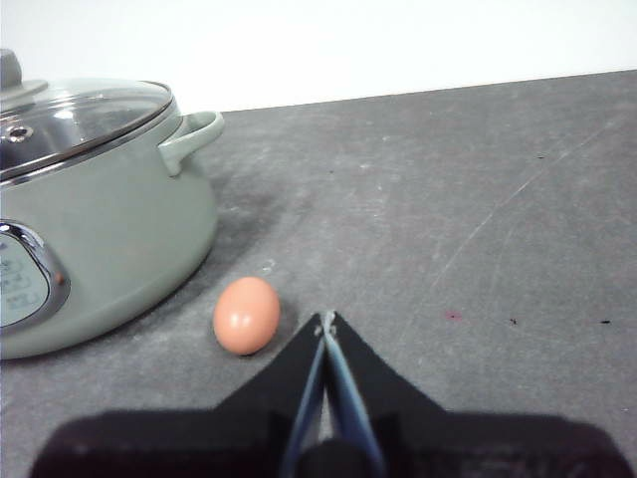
Let me check the distance from the egg at (246,315) to the pot at (99,248). -> 10.5 cm
Width across the egg, please. -> 4.3 cm
How far into the scene is the egg, counting from the camera? -> 28.2 cm
